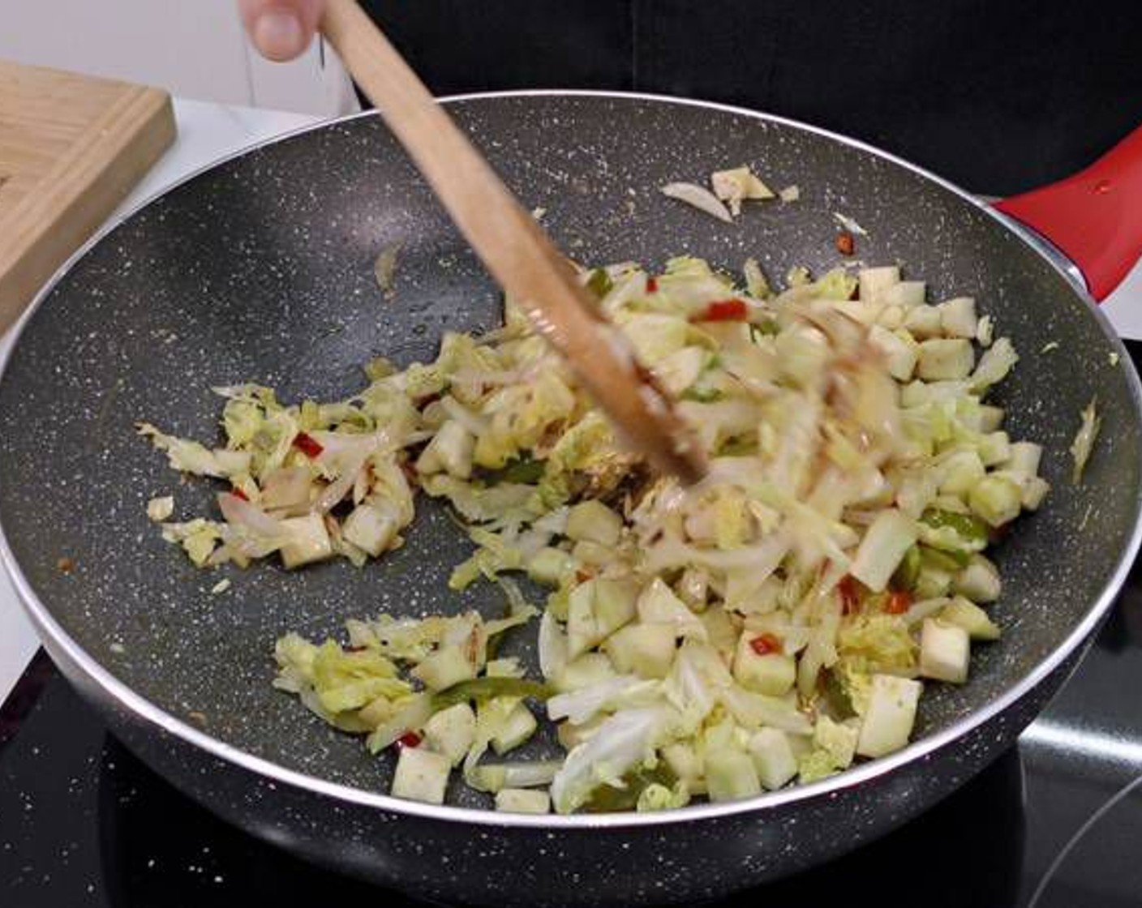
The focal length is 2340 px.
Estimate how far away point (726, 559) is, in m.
0.560
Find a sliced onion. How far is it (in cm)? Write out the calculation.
Position in the image: (251, 516)
Edges: (218, 499), (288, 536)
Span in pixels = √((288 − 218)² + (536 − 499)²) = 79 px
True span ≈ 2.0 cm
Depth = focal length × true span ÷ span in pixels = 2340 × 2.0 ÷ 79 = 59.2 cm
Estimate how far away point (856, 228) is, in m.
0.645
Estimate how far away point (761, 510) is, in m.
0.562
